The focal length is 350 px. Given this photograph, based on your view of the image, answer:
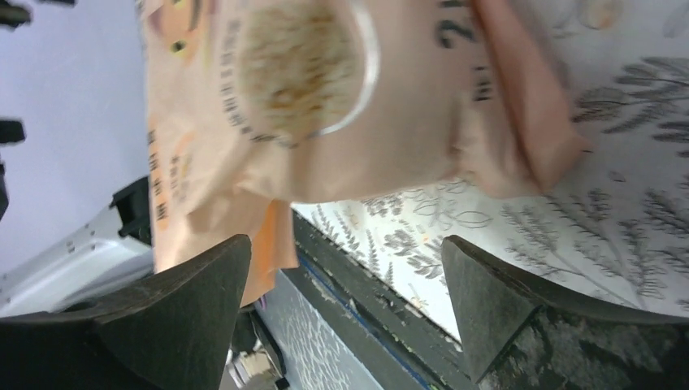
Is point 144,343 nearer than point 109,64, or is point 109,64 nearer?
point 144,343

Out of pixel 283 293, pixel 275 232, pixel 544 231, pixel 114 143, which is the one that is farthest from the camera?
pixel 114 143

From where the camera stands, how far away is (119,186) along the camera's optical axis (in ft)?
2.305

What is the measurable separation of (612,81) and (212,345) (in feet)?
0.469

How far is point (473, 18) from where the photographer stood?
10.5 centimetres

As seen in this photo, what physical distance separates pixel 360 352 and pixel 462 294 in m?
0.234

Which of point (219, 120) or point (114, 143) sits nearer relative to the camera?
point (219, 120)

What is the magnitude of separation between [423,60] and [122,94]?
2.365 feet

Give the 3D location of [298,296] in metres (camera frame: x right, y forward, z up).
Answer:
(-0.062, 0.445, -0.123)

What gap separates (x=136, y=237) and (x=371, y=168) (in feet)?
1.382

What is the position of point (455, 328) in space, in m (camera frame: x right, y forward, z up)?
(0.061, 0.200, -0.074)

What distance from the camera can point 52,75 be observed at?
583 mm

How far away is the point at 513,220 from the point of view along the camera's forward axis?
5.70 inches

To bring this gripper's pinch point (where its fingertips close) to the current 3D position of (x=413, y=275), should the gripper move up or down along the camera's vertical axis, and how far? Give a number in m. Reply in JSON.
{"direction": "down", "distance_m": 0.029}

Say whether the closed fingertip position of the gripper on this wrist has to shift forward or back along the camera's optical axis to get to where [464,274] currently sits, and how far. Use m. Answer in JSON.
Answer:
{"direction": "back", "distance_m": 0.028}

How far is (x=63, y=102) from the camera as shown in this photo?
604 millimetres

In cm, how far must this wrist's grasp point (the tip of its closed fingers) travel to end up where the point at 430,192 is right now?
5.8

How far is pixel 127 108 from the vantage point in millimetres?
662

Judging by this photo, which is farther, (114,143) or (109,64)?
(114,143)

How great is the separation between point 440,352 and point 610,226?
0.140 metres

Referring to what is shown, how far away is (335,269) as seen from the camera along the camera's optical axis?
322mm

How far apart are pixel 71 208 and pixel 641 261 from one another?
83.5cm

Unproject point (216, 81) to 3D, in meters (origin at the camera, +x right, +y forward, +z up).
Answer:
(-0.043, 0.113, 0.038)

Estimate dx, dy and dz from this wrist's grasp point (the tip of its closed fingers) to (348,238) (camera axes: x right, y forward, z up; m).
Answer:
(0.002, 0.129, -0.013)

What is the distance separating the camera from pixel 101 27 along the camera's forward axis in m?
0.596

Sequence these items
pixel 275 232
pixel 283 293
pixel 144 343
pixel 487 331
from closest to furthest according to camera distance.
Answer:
pixel 144 343
pixel 487 331
pixel 275 232
pixel 283 293

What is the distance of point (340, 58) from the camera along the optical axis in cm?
10.3
